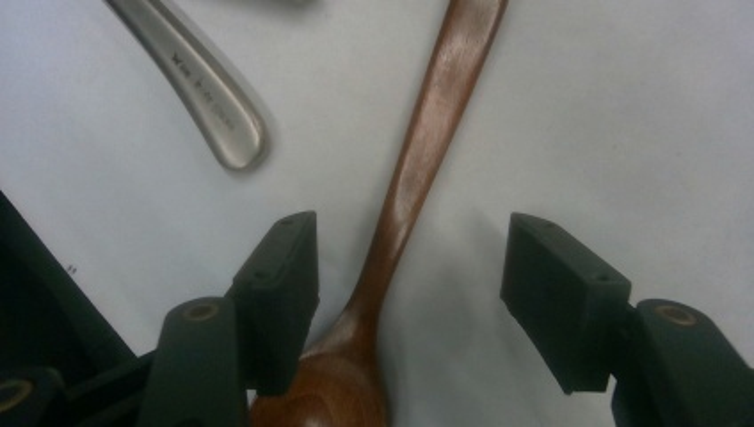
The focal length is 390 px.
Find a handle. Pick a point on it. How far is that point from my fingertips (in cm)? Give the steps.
Where the fingertips would meet: pixel (407, 236), depth ≈ 11.2 cm
Handle: pixel (216, 102), depth ≈ 11.4 cm
Forward = object depth - fingertip depth = 11.4 - 11.2 = 0.2 cm
Right of the fingertips ≈ -5.6 cm
Down from the fingertips ≈ -3.9 cm
Distance = √(forward² + right² + down²) = √(0.2² + (-5.6)² + (-3.9)²) = 6.8 cm
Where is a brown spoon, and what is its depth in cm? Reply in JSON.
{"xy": [333, 397], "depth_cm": 8.3}
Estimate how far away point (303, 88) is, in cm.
11.8
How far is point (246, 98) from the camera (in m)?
0.117
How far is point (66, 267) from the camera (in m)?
0.123
